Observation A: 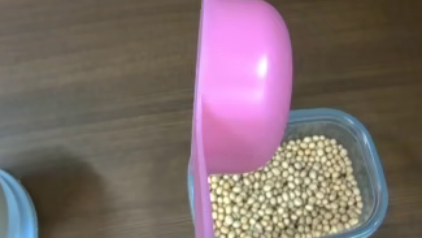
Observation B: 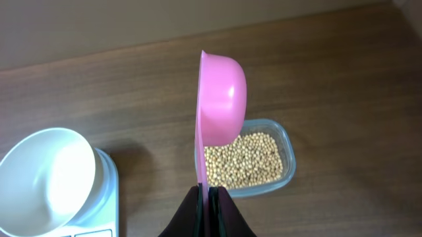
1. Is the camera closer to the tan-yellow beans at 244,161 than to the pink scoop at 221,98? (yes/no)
no
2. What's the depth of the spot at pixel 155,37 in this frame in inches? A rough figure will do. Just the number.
22
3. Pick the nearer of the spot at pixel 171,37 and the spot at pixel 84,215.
spot at pixel 84,215
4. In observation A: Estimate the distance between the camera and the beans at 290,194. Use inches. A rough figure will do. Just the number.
15
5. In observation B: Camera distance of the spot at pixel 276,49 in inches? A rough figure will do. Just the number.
20
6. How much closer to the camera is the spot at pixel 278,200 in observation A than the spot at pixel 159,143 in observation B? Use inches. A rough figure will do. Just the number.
3
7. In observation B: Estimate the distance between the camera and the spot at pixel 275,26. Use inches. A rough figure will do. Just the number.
21
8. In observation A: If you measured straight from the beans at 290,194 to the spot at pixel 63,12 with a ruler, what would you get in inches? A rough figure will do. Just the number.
14
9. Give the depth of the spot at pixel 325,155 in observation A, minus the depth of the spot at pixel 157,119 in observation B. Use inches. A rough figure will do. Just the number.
-3
